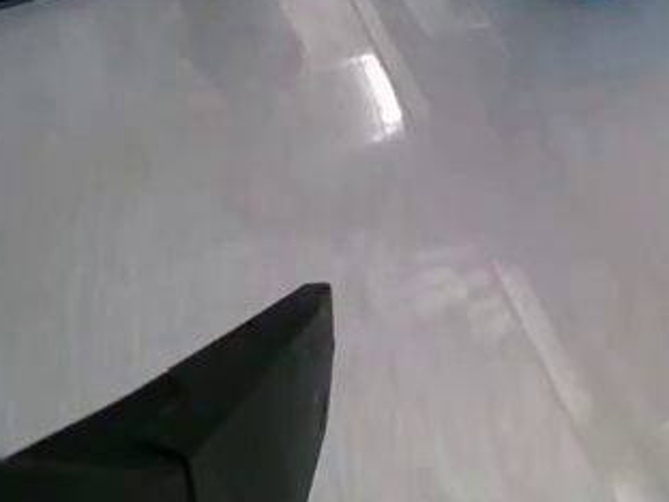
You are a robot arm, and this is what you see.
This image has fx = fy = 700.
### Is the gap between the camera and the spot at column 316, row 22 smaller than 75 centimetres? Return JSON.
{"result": true}

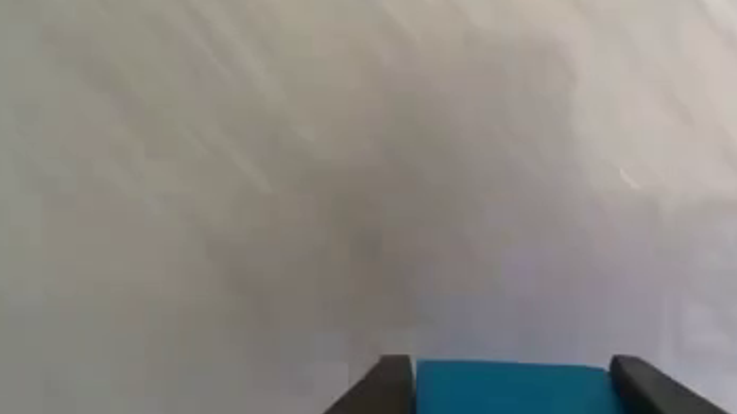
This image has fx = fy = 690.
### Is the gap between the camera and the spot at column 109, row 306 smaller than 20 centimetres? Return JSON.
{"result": true}

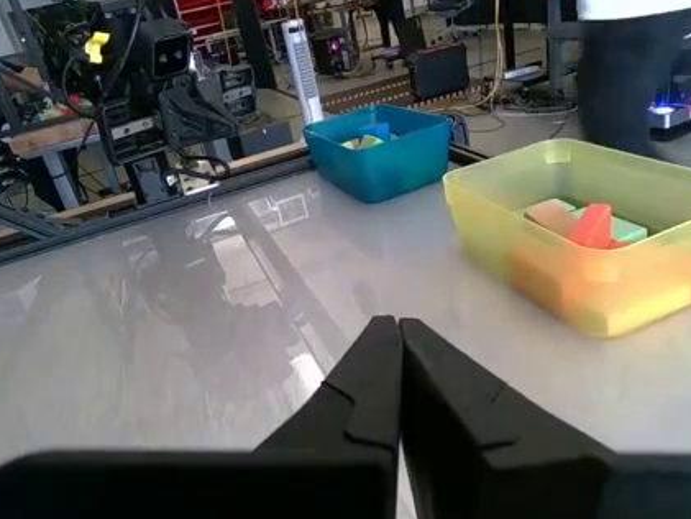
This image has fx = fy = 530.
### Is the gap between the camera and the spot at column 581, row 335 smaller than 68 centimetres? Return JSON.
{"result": true}

